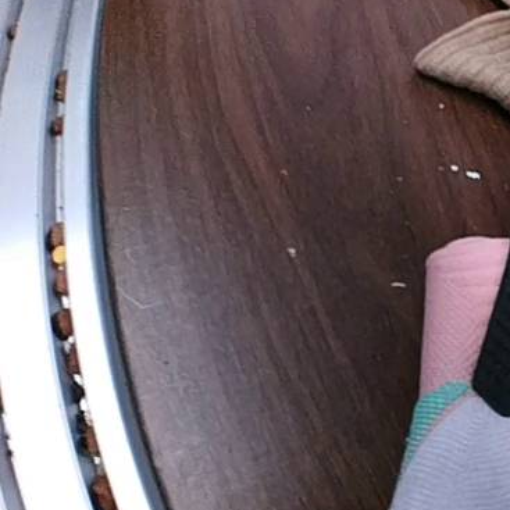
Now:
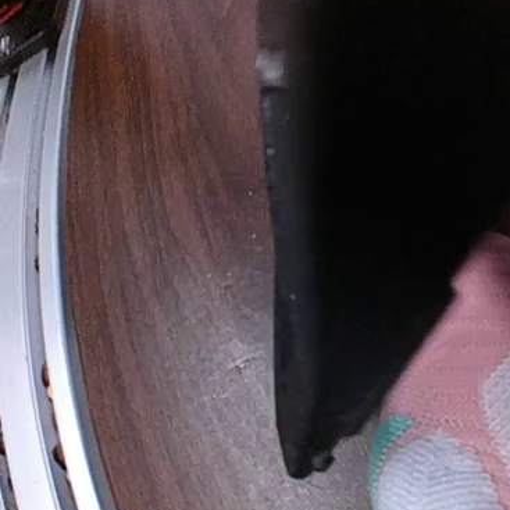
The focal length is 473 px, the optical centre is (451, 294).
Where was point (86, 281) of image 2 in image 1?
[122, 151]
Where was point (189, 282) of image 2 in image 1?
[243, 170]
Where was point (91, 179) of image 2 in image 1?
[133, 59]
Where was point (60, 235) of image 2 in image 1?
[92, 103]
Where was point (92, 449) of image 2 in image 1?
[110, 314]
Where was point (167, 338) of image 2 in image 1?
[214, 215]
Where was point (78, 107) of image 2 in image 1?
out of view
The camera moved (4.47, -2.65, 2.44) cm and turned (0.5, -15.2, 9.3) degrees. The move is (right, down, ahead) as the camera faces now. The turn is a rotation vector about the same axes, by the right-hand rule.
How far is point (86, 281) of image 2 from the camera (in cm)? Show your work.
In image 1: (122, 151)
Lens distortion: too large to triangulate
Depth ≈ 12.6 cm
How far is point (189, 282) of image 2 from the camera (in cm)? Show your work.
In image 1: (243, 170)
Lens distortion: too large to triangulate
Depth ≈ 12.6 cm
